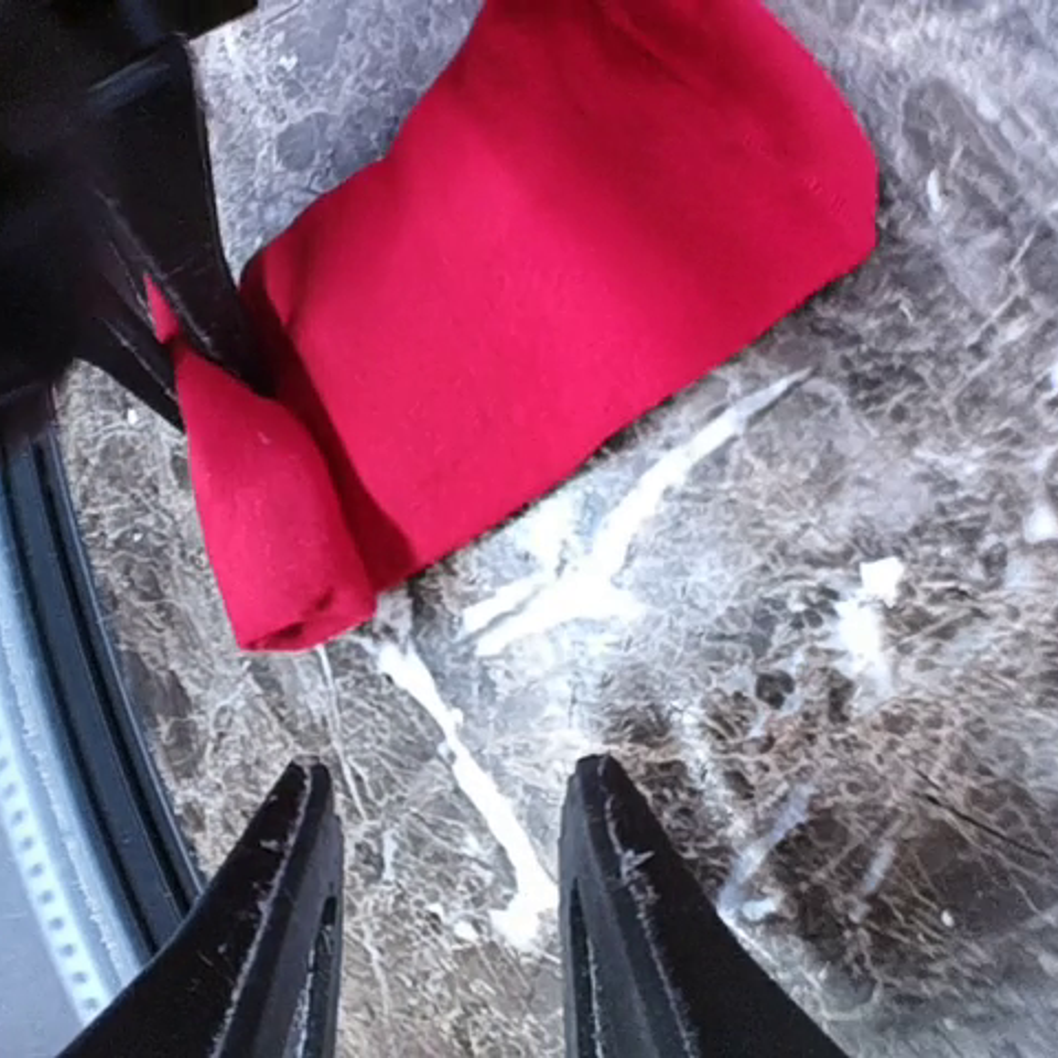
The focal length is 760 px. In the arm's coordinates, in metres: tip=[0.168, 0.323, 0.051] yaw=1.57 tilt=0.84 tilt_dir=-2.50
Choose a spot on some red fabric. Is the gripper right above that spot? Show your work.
Red fabric: at (629, 181)
Going straight down, the gripper lands at: (612, 724)
Offset right in the image ≈ 0.007 m
Offset up in the image ≈ 0.086 m
Image right, in the arm's axes = (cos(yaw), sin(yaw)) = (cos(1.57), sin(1.57)) = (0.001, 1.000)
Image up, in the arm's axes = (-sin(yaw), cos(yaw)) = (-1.000, 0.001)
Move = offset right × image right + offset up × image up = 0.007 × (0.001, 1.000) + 0.086 × (-1.000, 0.001) = (-0.086, 0.007) m
Goal = tip + move = (0.168, 0.323) + (-0.086, 0.007) = (0.082, 0.330) m
Length of the move = √((-0.086)² + 0.007²) = 0.086 m
Lined up (within 0.02 m)? 0.086 ≥ 0.02, so no
